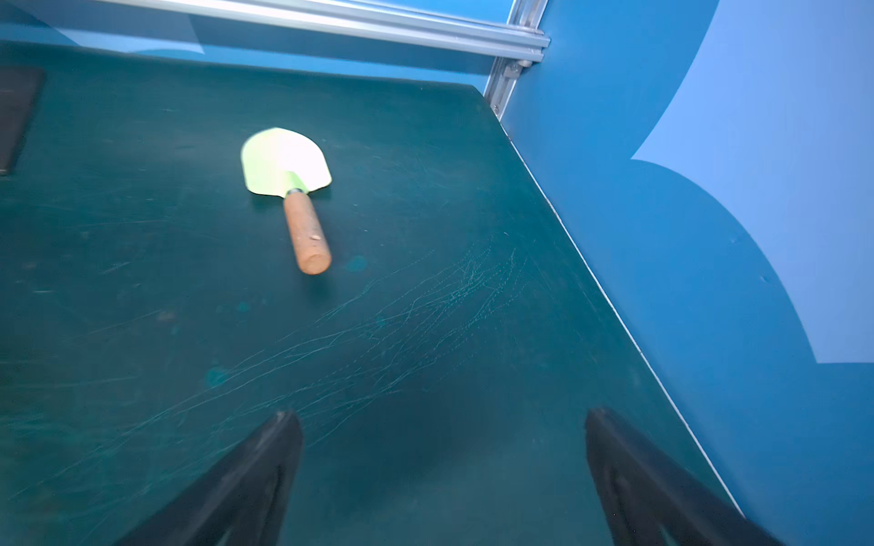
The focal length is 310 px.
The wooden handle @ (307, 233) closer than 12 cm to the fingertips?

nope

